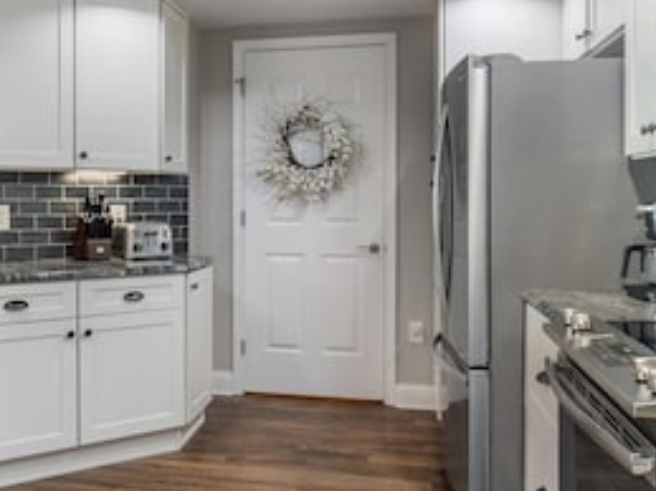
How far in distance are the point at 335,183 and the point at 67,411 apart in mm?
2005

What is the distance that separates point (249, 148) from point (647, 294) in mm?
2506

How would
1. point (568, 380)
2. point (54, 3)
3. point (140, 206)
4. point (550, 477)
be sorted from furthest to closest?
point (140, 206) → point (54, 3) → point (550, 477) → point (568, 380)

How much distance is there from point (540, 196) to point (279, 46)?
2205 mm

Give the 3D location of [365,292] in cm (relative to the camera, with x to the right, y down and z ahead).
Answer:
(20, 27, 429)

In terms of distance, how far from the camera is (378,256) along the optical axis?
13.9ft

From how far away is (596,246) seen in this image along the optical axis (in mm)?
2603

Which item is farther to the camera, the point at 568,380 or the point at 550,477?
the point at 550,477

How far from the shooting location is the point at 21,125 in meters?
3.13

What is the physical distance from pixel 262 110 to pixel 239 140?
9.0 inches

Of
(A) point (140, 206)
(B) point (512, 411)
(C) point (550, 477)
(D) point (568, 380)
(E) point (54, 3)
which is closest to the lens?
(D) point (568, 380)

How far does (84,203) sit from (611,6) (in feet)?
8.38

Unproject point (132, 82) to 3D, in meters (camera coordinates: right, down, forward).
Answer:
(-0.98, -0.81, 3.44)

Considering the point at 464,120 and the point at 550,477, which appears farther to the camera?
the point at 464,120

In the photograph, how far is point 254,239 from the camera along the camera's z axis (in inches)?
170

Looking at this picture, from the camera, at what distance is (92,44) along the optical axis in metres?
3.31

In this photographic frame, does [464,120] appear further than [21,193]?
No

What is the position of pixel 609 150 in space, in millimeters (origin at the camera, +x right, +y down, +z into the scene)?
(946, -332, 2580)

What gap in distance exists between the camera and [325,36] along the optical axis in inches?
166

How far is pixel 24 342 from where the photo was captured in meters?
2.88

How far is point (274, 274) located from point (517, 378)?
6.51ft

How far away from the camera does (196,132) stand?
14.0 feet

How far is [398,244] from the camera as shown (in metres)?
4.22
